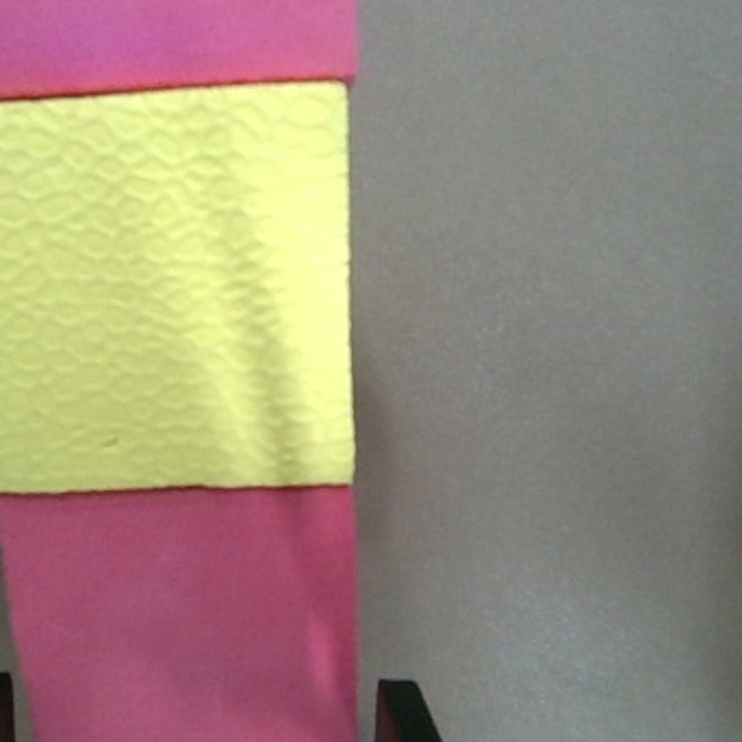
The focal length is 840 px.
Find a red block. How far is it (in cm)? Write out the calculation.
Position in the image: (181, 641)
Opposite edges: (15, 648), (356, 644)
Span in pixels = √((356 - 15)² + (648 - 644)²) = 341 px
Physical span ≈ 5.9 cm
Depth = focal length · physical span / span in pixels = 840 · 5.9 / 341 = 14.5 cm
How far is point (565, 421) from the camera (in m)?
0.189
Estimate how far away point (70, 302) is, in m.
0.127
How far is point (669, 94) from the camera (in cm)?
17.0
